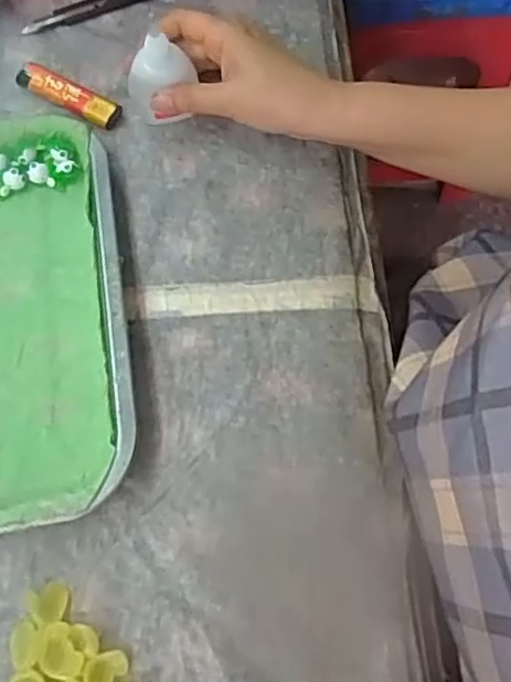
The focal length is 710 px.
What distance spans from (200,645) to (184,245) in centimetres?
20.7

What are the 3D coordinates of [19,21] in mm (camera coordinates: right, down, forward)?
(-178, -237, 483)

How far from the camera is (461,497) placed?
0.32 m

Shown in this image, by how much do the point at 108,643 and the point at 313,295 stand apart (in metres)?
0.21

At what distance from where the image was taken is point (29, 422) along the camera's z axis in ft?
1.36

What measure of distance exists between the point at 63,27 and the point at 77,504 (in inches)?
12.85

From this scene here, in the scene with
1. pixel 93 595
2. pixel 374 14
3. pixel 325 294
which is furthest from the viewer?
pixel 374 14

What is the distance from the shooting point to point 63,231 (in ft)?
1.45

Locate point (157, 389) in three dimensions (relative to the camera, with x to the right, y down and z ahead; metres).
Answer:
(-0.057, 0.023, 0.420)

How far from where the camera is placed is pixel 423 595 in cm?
40.5

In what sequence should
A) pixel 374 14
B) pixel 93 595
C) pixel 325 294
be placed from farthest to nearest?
pixel 374 14 → pixel 325 294 → pixel 93 595

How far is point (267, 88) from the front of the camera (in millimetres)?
404

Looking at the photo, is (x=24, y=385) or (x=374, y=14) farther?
(x=374, y=14)

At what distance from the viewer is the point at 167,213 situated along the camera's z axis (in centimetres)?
44.7

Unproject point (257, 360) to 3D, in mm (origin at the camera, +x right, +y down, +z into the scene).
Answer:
(0, 7, 425)

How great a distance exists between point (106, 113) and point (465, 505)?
0.31 m

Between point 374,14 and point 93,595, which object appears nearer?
point 93,595

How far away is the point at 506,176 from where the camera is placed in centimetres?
41.7

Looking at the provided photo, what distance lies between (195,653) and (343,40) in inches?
15.55

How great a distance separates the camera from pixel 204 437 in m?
0.41

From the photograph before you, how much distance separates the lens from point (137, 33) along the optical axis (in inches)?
18.85

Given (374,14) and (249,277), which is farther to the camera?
(374,14)

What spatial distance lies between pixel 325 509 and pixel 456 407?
0.384 feet
